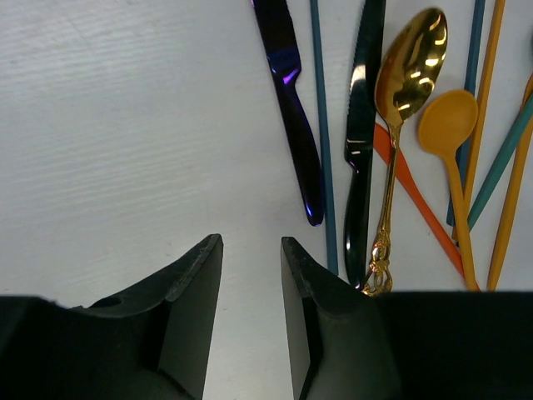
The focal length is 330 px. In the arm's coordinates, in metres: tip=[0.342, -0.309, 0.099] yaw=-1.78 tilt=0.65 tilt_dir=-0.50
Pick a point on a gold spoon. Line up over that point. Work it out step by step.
Gold spoon: at (410, 70)
Where the gripper would land: (232, 203)
Gap right in the picture ≈ 0.098 m
Gap up in the picture ≈ 0.081 m
Picture right, in the arm's axes = (cos(yaw), sin(yaw)) = (cos(-1.78), sin(-1.78)) = (-0.208, -0.978)
Picture up, in the arm's axes = (-sin(yaw), cos(yaw)) = (0.978, -0.208)
Move = gap right × picture right + gap up × picture up = 0.098 × (-0.208, -0.978) + 0.081 × (0.978, -0.208) = (0.059, -0.113) m
Target = tip + move = (0.342, -0.309) + (0.059, -0.113) = (0.401, -0.422) m
Length of the move = √(0.059² + (-0.113)²) = 0.127 m
Lined up already (within 0.02 m)? 0.127 ≥ 0.02, so no
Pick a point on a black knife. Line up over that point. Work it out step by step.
Black knife: at (358, 150)
Where the gripper would land: (232, 203)
Gap right in the picture ≈ 0.083 m
Gap up in the picture ≈ 0.034 m
Picture right, in the arm's axes = (cos(yaw), sin(yaw)) = (cos(-1.78), sin(-1.78)) = (-0.208, -0.978)
Picture up, in the arm's axes = (-sin(yaw), cos(yaw)) = (0.978, -0.208)
Move = gap right × picture right + gap up × picture up = 0.083 × (-0.208, -0.978) + 0.034 × (0.978, -0.208) = (0.016, -0.088) m
Target = tip + move = (0.342, -0.309) + (0.016, -0.088) = (0.358, -0.397) m
Length of the move = √(0.016² + (-0.088)²) = 0.089 m
Lined up already (within 0.02 m)? 0.089 ≥ 0.02, so no
